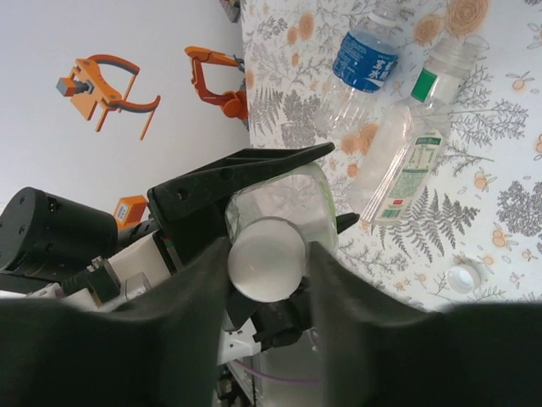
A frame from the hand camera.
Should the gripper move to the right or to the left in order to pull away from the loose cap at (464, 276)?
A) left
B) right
A) left
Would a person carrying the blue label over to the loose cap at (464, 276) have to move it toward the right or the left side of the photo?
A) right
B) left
A) right
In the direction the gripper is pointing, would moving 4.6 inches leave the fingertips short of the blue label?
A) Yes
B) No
A) Yes
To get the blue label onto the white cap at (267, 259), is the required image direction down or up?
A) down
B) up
A) down
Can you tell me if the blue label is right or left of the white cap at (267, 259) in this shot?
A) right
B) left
A) right
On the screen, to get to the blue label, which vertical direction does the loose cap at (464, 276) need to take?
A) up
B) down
A) up
